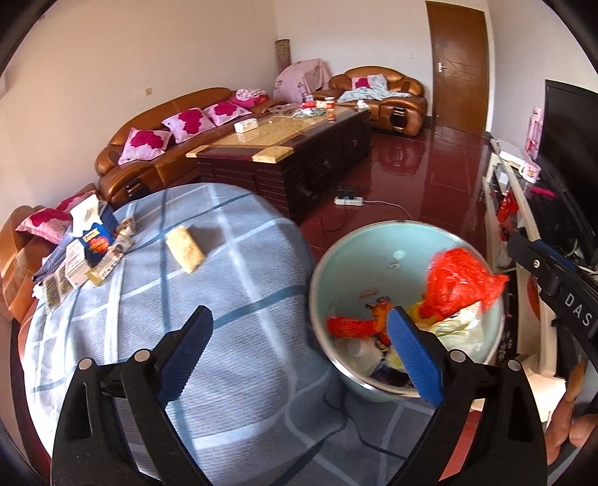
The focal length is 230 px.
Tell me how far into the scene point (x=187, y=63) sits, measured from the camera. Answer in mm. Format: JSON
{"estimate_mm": 2055}

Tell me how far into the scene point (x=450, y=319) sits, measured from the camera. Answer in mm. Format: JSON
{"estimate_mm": 205}

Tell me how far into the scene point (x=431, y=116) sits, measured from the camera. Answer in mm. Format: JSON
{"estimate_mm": 2689}

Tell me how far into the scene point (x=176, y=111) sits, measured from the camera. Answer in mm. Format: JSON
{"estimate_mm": 1993}

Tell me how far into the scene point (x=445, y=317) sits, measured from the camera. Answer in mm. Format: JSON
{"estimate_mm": 235}

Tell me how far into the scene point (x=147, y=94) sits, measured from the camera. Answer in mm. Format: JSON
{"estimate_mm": 1848}

